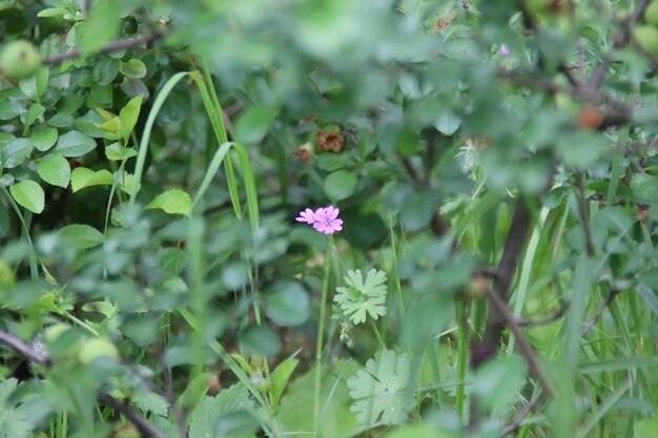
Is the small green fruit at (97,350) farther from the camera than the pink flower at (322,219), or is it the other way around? the pink flower
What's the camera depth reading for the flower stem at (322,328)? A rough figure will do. about 0.97m
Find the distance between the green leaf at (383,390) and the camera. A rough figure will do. about 0.91m
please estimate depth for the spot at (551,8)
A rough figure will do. about 0.66m
